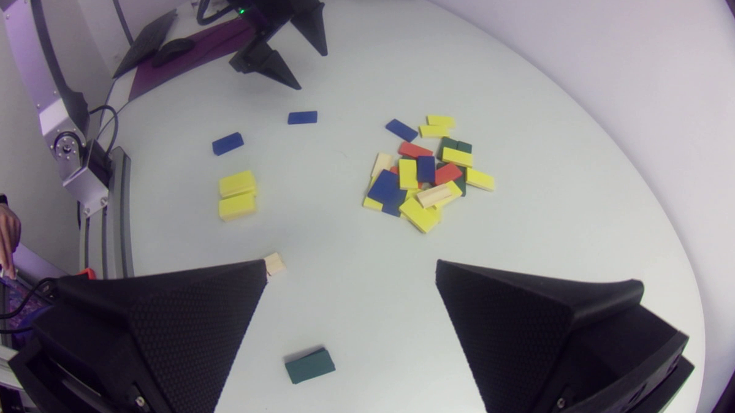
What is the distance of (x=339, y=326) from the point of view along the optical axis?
25.0cm

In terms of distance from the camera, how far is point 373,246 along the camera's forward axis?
29.5cm

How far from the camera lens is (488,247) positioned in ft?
0.98

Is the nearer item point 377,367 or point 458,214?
point 377,367

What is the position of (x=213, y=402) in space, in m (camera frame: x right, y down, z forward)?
(-0.046, 0.062, 0.061)

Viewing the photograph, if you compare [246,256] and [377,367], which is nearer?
[377,367]

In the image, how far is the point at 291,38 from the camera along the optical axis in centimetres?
53.3

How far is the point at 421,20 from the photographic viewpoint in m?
0.62

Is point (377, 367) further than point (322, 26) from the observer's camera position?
No

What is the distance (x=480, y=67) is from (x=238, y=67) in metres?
0.47

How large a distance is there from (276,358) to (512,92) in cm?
57.2

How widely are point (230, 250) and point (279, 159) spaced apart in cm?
13.5

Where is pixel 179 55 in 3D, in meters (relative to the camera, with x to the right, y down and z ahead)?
(-0.465, -0.373, 0.505)

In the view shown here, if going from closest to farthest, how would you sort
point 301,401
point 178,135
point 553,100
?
point 301,401, point 178,135, point 553,100

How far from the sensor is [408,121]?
39.4cm

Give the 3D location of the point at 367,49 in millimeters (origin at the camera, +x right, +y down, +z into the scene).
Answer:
(3, -316, 505)

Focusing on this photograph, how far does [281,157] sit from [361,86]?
18.9 centimetres

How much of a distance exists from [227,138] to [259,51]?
5.37 inches

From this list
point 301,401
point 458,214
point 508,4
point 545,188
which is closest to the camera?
point 301,401

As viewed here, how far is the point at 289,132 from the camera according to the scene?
0.37 m

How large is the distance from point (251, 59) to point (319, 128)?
14.0 cm

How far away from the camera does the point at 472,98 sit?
0.44 m

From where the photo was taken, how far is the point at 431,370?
0.23m
